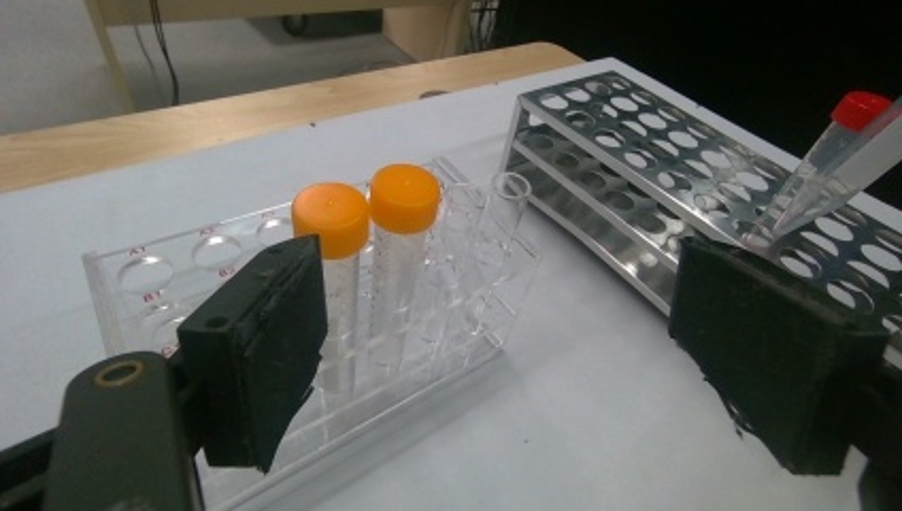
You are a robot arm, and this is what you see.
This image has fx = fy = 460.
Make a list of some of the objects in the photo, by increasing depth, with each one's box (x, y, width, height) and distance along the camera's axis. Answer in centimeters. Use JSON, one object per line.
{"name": "clear glass test tube", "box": [291, 183, 79, 224], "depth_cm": 12.4}
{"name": "clear glass test tube", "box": [370, 164, 70, 213], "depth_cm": 13.2}
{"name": "clear plastic tube rack", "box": [83, 158, 457, 351], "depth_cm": 21.5}
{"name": "metal test tube rack", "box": [502, 70, 400, 262], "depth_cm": 25.7}

